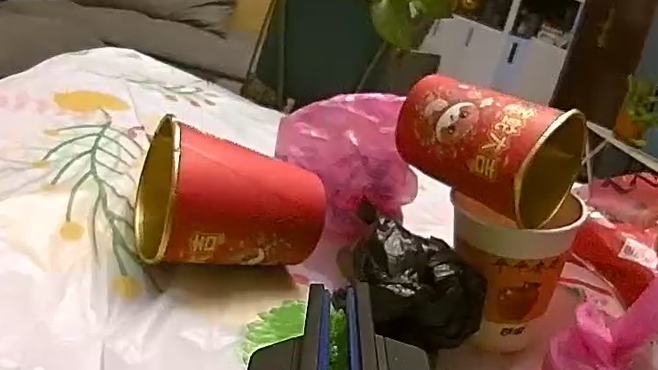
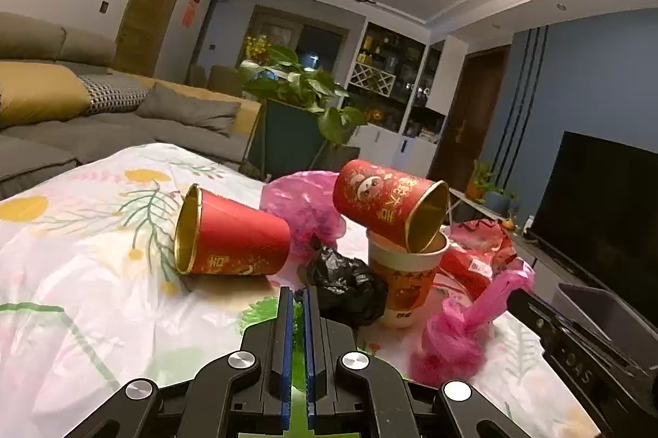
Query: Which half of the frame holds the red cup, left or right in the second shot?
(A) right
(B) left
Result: B
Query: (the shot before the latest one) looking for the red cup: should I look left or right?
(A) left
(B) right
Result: A
